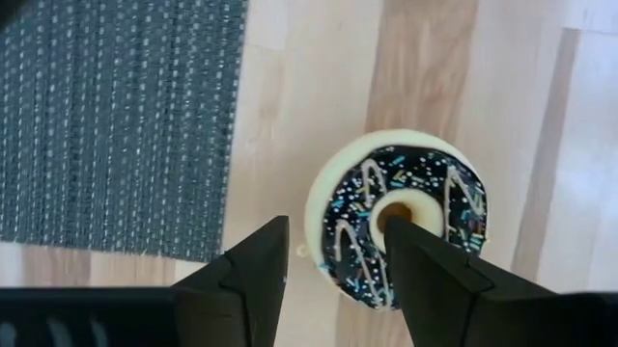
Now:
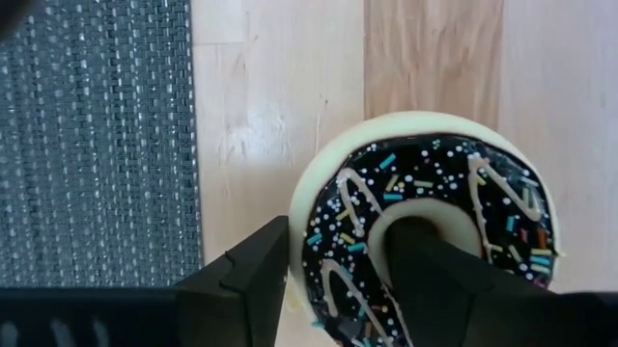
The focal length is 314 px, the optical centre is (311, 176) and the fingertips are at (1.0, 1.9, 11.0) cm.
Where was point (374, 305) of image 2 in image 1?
[367, 257]
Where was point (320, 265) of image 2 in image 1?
[336, 223]
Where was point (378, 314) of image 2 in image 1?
[368, 264]
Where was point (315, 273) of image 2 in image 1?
[331, 228]
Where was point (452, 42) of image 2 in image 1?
[433, 80]
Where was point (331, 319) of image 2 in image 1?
[335, 263]
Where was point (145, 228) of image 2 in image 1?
[177, 185]
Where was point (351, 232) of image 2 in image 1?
[363, 203]
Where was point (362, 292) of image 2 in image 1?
[361, 247]
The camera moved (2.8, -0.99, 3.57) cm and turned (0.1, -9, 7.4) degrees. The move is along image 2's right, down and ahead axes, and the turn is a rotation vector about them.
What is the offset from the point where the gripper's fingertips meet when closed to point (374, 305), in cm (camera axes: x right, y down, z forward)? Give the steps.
Match in image 1: (367, 257)
Lens distortion: small
With the camera's turn undone = (367, 257) rotated by (-0.1, 9, -7.4) degrees = (430, 250)
Shift in x = 430 - 374 = 56 px
Pixels from centre = 430 - 311 = 119 px
Depth = (focal length × move right - pixels from centre × move ahead) / shift = (314 × 2.8 - 119 × 3.57) / 56 = (879.2 - 424.83) / 56 = 454.37 / 56 = 8.1 cm
Right of the camera = (x - centre x) × depth / focal length = (374 - 311) × 8.1 / 314 = 1.6 cm
Down from the camera = (y - centre y) × depth / focal length = (305 - 176) × 8.1 / 314 = 3.3 cm
From the fingertips = (right, down, depth) - fingertips = (1.6, 3.3, 8.1) - (1.0, 1.9, 11.0) = (0.6, 1.4, -2.9) cm
If I closed now, would that point be between the fingertips? maybe
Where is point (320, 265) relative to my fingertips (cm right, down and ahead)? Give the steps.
Match in image 1: (336, 223)
Lens distortion: small
With the camera's turn undone = (336, 223) rotated by (-0.1, 9, -7.4) degrees = (393, 218)
Shift in x = 393 - 320 = 73 px
Pixels from centre = 393 - 311 = 82 px
Depth = (focal length × move right - pixels from centre × move ahead) / shift = (314 × 2.8 - 82 × 3.57) / 73 = (879.2 - 292.74) / 73 = 586.46 / 73 = 8.0 cm
Right of the camera = (x - centre x) × depth / focal length = (320 - 311) × 8.0 / 314 = 0.2 cm
Down from the camera = (y - centre y) × depth / focal length = (265 - 176) × 8.0 / 314 = 2.3 cm
From the fingertips = (right, down, depth) - fingertips = (0.2, 2.3, 8.0) - (1.0, 1.9, 11.0) = (-0.8, 0.4, -3.0) cm
If I closed now, would that point be between the fingertips? maybe
